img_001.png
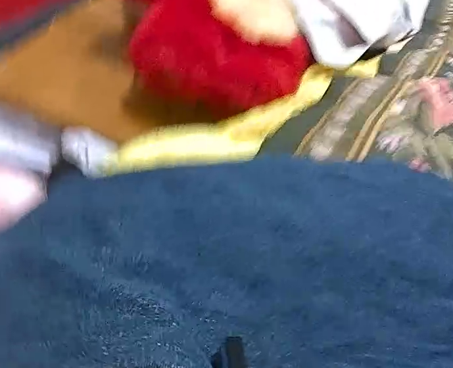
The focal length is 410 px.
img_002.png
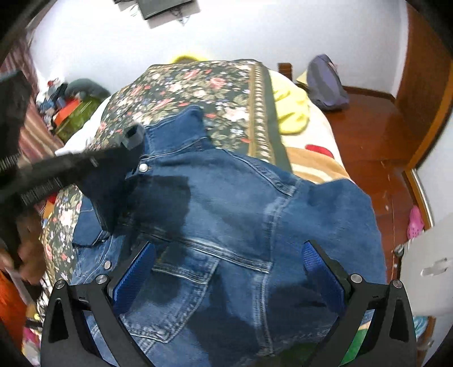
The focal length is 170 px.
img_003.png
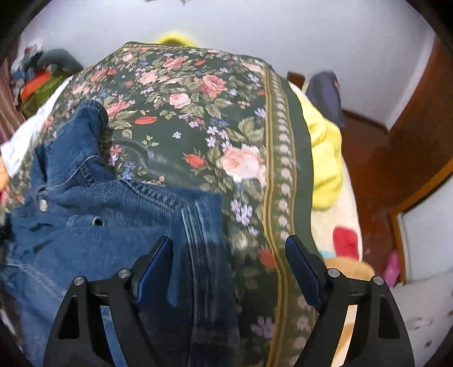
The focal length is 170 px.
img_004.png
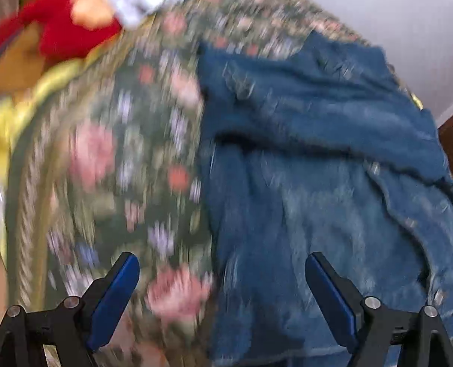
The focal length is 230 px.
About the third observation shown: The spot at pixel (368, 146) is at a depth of 109.3 centimeters.
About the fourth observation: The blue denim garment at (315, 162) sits 27.2 centimeters from the camera.
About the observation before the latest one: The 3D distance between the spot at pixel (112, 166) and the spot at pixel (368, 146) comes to 165.9 centimeters.
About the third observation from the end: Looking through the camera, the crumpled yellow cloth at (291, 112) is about 34.5 centimeters away.
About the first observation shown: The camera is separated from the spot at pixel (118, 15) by 51.9 centimeters.
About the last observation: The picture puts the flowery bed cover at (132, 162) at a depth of 19.6 centimeters.
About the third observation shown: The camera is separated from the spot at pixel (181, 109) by 22.3 centimeters.
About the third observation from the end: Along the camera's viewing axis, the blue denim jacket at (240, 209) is 20.0 centimeters out.
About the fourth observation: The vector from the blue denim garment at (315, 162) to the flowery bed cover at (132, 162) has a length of 21.1 centimeters.
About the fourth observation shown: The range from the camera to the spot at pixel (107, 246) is 17.6 centimeters.
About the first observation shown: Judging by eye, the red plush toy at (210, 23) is 35.7 centimeters from the camera.
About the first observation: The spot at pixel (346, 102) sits 25.7 centimeters from the camera.
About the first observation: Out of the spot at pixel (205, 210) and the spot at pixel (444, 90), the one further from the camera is the spot at pixel (444, 90).
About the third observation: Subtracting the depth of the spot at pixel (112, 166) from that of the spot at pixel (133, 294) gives -9.5 centimeters.
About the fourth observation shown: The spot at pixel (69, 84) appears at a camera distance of 19.1 centimeters.
